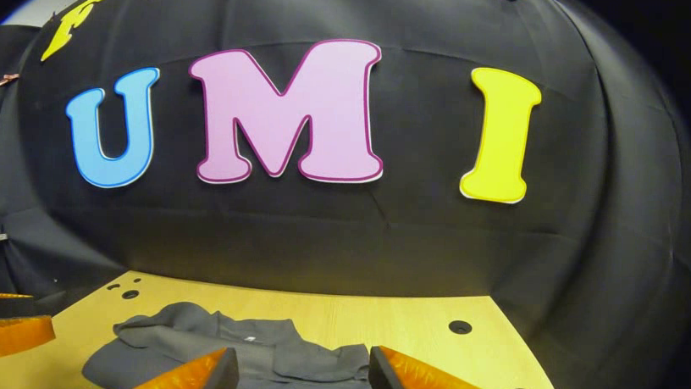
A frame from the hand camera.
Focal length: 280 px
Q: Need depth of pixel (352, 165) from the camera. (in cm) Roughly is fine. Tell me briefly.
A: The distance between the lens and pixel (352, 165) is 50 centimeters.
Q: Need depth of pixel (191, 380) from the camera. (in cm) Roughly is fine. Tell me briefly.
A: Pixel (191, 380) lies at roughly 8 centimeters from the camera.
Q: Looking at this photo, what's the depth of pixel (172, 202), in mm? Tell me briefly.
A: The estimated depth of pixel (172, 202) from the camera is 530 millimeters.
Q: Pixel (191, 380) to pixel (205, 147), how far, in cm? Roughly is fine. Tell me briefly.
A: The Euclidean distance from pixel (191, 380) to pixel (205, 147) measures 51 centimeters.
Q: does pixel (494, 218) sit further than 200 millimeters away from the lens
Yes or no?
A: Yes
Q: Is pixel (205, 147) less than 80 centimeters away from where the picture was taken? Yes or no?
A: Yes
